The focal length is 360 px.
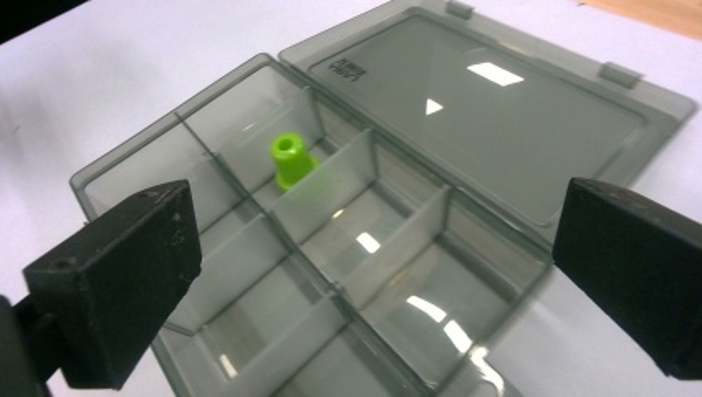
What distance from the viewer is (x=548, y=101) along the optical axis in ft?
0.717

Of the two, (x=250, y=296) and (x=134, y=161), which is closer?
(x=250, y=296)

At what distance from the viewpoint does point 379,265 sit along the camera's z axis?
15.0cm

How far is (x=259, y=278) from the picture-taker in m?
0.184

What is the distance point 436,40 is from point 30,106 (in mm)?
337

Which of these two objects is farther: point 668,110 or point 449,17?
point 449,17

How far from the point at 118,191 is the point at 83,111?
0.132 m

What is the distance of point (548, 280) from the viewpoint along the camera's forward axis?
16.5 centimetres

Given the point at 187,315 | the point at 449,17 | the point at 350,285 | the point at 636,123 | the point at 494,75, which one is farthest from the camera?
the point at 449,17

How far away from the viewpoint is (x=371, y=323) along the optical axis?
6.52 inches

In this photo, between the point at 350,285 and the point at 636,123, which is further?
the point at 636,123

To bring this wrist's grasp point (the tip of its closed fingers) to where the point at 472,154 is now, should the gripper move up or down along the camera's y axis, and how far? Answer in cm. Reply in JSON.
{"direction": "up", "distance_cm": 3.2}

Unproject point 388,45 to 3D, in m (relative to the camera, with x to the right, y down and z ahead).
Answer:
(0.028, -0.115, 0.270)

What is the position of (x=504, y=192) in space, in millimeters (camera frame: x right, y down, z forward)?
(81, -3, 190)

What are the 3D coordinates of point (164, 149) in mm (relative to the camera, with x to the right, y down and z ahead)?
(-110, -29, 212)

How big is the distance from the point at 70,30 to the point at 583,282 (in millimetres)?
477

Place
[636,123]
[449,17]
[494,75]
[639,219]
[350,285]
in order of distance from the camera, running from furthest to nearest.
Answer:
[449,17] > [494,75] > [636,123] > [350,285] > [639,219]

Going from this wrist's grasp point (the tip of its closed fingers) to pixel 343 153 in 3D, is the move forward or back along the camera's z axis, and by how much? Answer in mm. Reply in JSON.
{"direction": "forward", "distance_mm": 56}

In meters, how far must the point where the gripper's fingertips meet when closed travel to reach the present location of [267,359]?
0.066

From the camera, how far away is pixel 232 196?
0.204 metres

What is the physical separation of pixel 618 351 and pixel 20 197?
35.6 centimetres

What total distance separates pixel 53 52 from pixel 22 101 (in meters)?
0.067

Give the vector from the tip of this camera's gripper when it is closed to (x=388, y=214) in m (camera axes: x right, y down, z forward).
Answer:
(0.011, 0.002, 0.082)

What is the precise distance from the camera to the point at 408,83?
245 mm

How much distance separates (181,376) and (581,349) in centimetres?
16.0

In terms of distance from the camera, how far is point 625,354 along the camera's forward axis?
0.145 meters

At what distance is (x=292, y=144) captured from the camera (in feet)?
0.599
